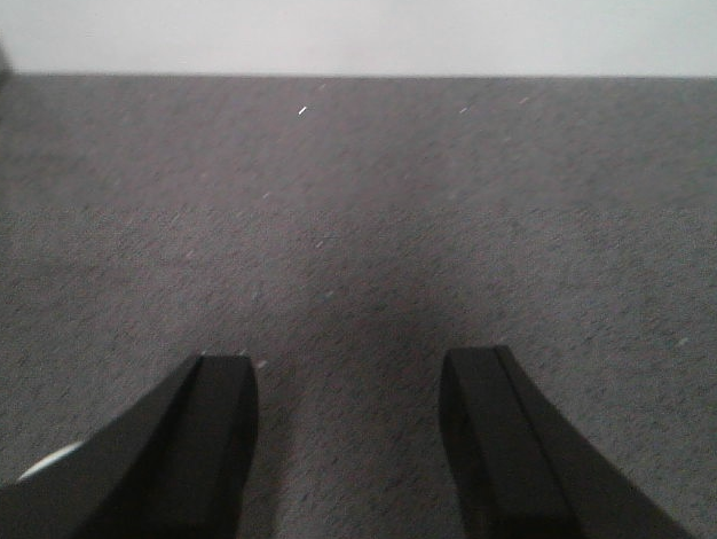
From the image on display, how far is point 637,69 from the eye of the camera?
51.1 cm

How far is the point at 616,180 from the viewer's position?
0.443 meters

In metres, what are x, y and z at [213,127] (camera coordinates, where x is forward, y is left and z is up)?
(0.502, 0.130, 0.127)

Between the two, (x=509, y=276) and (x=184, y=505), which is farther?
(x=509, y=276)

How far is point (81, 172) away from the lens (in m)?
0.477

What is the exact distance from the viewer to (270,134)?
493mm

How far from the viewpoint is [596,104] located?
495 millimetres

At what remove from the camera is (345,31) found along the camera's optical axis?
1.645 ft

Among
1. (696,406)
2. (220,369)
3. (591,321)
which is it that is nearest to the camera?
(220,369)

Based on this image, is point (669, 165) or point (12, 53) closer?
point (669, 165)

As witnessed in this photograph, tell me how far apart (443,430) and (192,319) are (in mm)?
310

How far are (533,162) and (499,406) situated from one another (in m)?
0.402

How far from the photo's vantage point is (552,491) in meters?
0.073

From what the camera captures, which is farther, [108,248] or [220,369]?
[108,248]

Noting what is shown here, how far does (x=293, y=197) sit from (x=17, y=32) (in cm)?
32.7

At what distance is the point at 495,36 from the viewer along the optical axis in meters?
0.496

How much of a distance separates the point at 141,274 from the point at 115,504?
371mm

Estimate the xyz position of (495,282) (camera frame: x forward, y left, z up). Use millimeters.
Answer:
(396, -95, -9)

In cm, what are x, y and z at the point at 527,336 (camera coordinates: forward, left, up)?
(37.3, -10.9, -4.3)

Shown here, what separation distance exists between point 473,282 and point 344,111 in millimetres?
208

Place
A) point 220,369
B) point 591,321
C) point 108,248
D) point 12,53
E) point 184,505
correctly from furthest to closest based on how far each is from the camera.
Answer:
point 12,53, point 108,248, point 591,321, point 220,369, point 184,505

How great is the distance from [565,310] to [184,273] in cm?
26.6

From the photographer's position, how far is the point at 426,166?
0.462 meters
